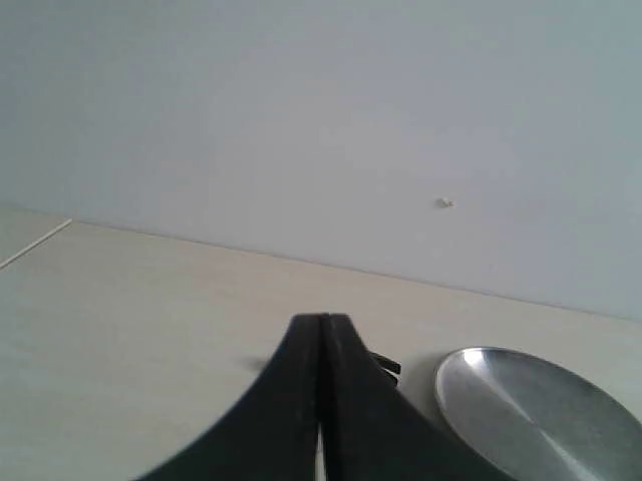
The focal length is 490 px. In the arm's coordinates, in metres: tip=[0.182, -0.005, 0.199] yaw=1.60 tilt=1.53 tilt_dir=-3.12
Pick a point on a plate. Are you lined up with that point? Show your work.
Plate: pixel (537, 415)
Where the gripper would land if lowered vertically: below the picture
Offset right in the picture ≈ 0.250 m
Offset up in the picture ≈ 0.269 m
Picture right, in the arm's axes = (cos(yaw), sin(yaw)) = (cos(1.60), sin(1.60)) = (-0.029, 1.000)
Picture up, in the arm's axes = (-sin(yaw), cos(yaw)) = (-1.000, -0.029)
Move = offset right × picture right + offset up × picture up = 0.250 × (-0.029, 1.000) + 0.269 × (-1.000, -0.029) = (-0.276, 0.242) m
New position = tip + move = (0.182, -0.005) + (-0.276, 0.242) = (-0.094, 0.237) m
Distance to move = √((-0.276)² + 0.242²) = 0.367 m
Lined up (within 0.02 m)? 0.367 ≥ 0.02, so no
